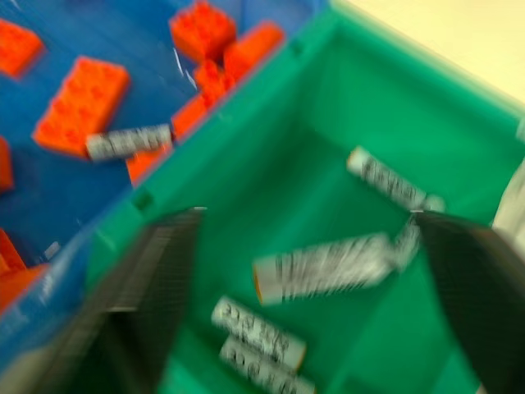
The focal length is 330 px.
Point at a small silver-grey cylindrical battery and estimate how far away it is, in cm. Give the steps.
Pixel: (120, 144)
Opposite edges: (87, 149), (171, 137)
Span in pixels = √((171 − 87)² + (149 − 137)²) = 85 px
Actual span ≈ 4.6 cm
Depth = focal length × actual span / span in pixels = 330 × 4.6 / 85 = 17.9 cm
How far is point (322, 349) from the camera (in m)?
0.16
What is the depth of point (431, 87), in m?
0.14
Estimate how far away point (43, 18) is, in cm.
22.3
